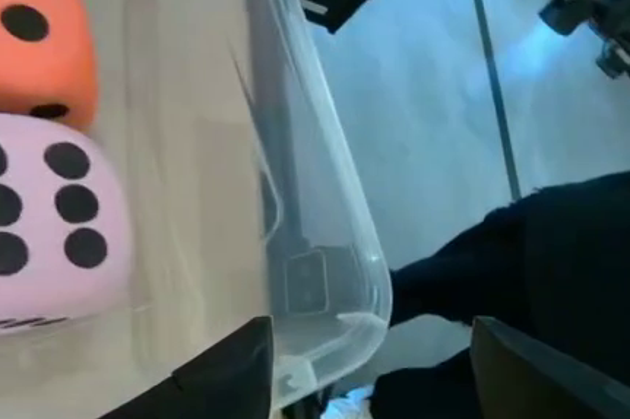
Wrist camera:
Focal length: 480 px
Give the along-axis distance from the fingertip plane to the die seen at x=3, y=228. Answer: 6.8 centimetres or so.
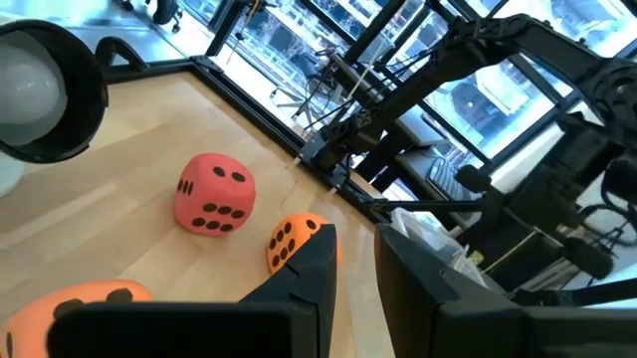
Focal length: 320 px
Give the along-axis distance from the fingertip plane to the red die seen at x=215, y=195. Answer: 28.8 centimetres or so.
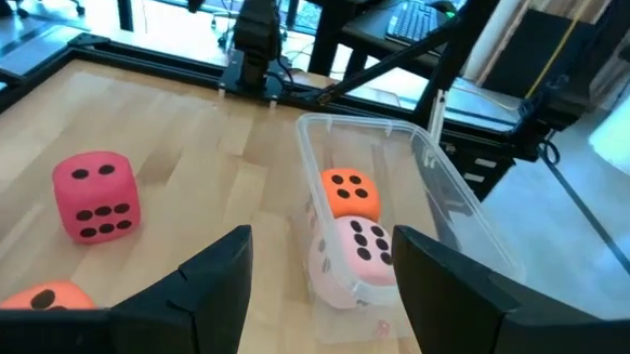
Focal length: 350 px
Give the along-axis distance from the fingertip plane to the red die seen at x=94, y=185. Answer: 27.2 centimetres or so.
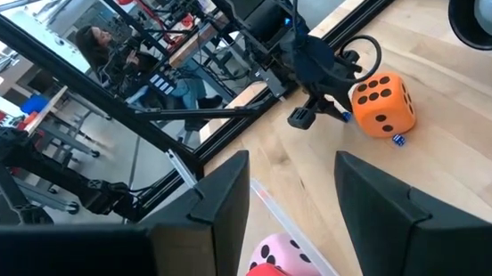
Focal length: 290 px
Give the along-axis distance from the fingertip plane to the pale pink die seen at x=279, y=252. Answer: 19.1 centimetres or so.
